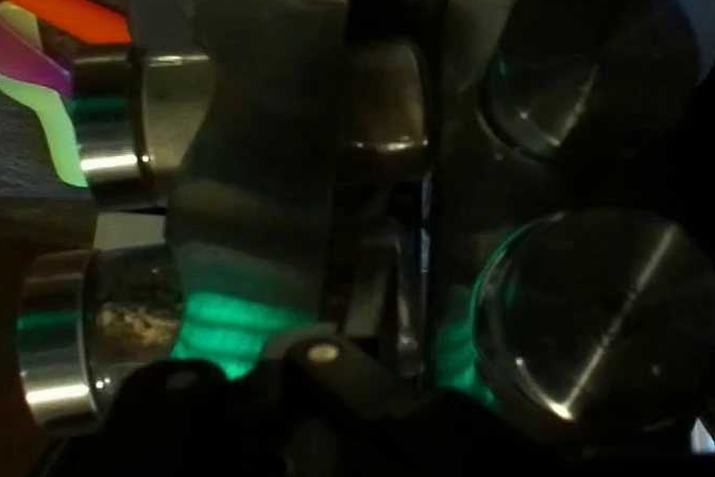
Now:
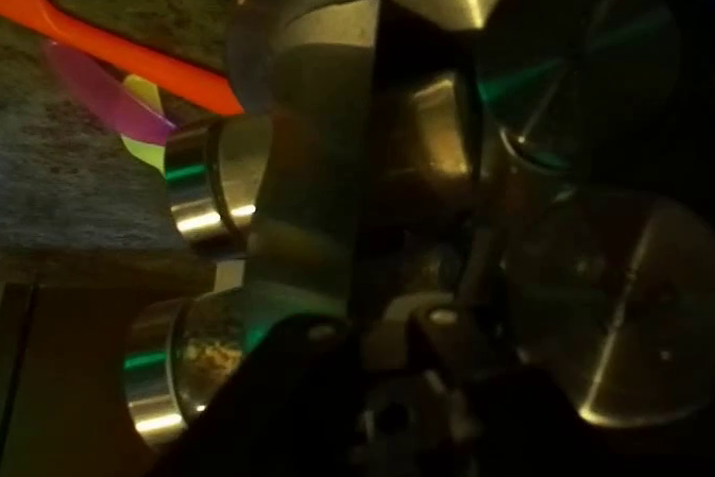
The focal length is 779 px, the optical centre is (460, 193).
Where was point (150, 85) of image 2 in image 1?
[28, 16]
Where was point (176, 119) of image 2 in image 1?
[59, 56]
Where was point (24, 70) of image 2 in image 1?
out of view
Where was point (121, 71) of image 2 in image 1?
out of view
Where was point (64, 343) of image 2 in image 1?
out of view
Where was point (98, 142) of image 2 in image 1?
out of view
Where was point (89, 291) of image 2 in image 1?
out of view
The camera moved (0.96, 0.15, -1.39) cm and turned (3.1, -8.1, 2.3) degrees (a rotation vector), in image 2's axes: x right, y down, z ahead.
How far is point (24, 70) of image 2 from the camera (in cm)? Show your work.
Same point in image 1: out of view, so can't triangulate
Depth by eye ≈ 30.9 cm
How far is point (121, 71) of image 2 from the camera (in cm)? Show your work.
Same point in image 1: out of view, so can't triangulate
Depth by eye ≈ 30.4 cm
